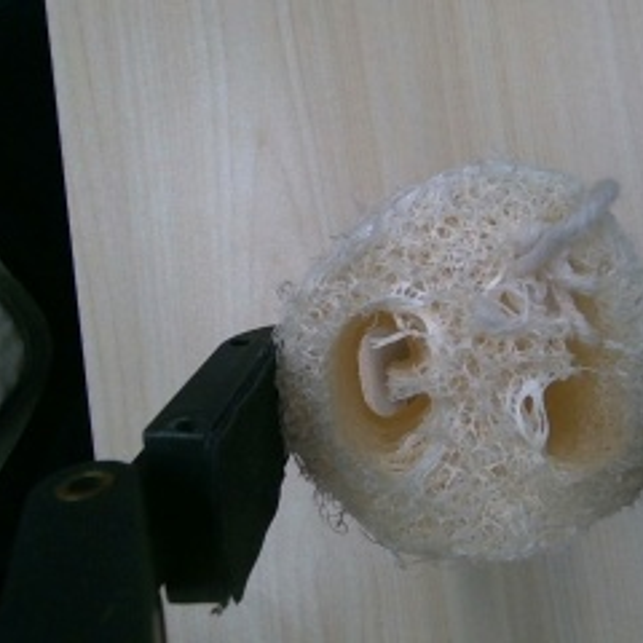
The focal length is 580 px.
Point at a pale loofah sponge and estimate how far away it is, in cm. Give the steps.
Location: (478, 338)
Edge pixels: (396, 195), (558, 543)
Size in pixels = sqrt((558 - 396)^2 + (543 - 195)^2) = 384 px
Physical size: about 4.9 cm
Distance from the camera = focal length * physical size / size in pixels = 580 * 4.9 / 384 = 7.4 cm
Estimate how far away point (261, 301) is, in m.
0.192
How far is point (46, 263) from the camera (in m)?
0.304
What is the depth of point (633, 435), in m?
0.073
